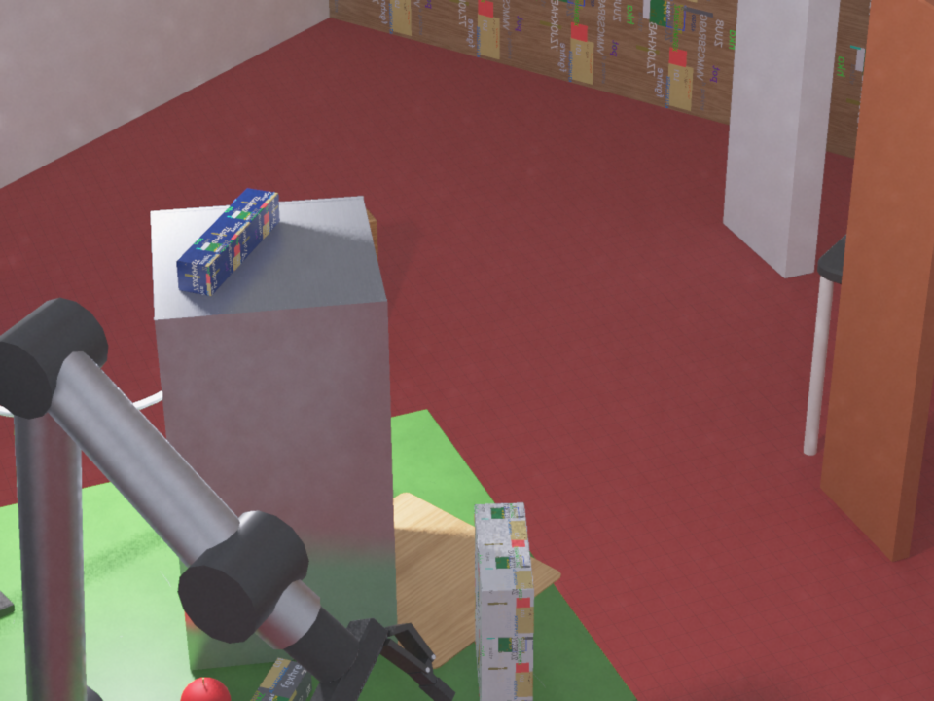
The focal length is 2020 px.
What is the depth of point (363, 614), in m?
2.477
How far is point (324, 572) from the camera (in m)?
2.435
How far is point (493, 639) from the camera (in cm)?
231.6
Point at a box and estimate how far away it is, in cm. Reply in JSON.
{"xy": [228, 241], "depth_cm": 229.1}
